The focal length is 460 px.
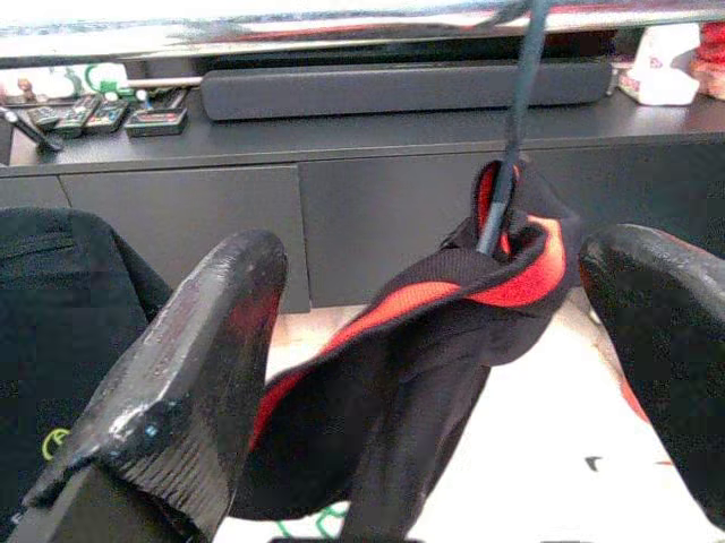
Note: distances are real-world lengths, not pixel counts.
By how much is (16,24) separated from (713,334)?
168mm

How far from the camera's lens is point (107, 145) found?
0.746 meters

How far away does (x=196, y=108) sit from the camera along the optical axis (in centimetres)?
88.4

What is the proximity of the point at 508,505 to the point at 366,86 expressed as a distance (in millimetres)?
764

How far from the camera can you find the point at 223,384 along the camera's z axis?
0.211 feet

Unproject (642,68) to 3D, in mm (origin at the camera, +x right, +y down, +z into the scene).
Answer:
(572, -405, 930)

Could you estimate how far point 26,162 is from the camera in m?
0.692

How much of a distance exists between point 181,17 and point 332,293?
751mm

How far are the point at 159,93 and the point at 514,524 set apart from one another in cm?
101.6

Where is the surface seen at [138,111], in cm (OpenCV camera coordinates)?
(-40.8, -28.0, 82.3)

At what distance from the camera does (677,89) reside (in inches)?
34.15

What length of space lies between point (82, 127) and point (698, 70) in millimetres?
1202

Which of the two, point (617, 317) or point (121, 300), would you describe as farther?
point (121, 300)

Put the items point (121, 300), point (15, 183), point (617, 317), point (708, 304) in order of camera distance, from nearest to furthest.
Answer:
1. point (708, 304)
2. point (617, 317)
3. point (121, 300)
4. point (15, 183)

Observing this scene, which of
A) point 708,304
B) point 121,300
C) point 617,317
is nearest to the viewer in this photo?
point 708,304

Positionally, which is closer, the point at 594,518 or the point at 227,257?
the point at 227,257

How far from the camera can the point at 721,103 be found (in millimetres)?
876

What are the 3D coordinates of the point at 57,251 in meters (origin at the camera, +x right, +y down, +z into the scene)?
(-0.187, -0.009, 0.276)

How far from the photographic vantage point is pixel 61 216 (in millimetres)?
280

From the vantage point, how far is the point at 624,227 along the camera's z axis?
0.089m

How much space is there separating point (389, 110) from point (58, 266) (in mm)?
675

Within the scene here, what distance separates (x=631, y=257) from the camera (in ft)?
0.267

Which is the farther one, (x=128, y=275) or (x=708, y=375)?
(x=128, y=275)
